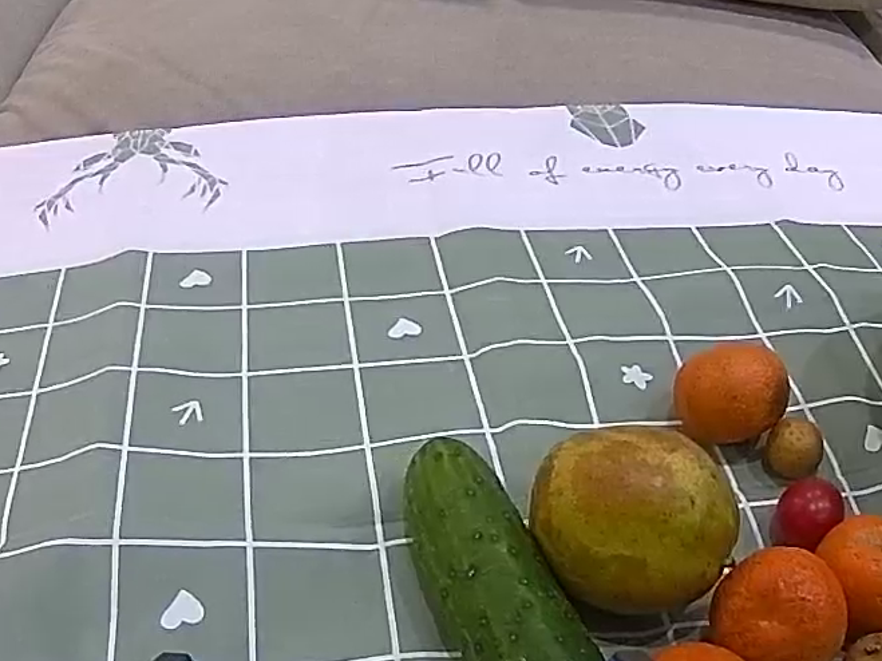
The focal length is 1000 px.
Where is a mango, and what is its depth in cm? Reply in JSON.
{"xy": [635, 519], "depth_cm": 29.4}
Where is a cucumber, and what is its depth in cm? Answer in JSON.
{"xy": [507, 626], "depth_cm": 29.0}
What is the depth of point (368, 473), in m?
0.38
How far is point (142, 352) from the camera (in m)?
0.42
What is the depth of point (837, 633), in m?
0.29
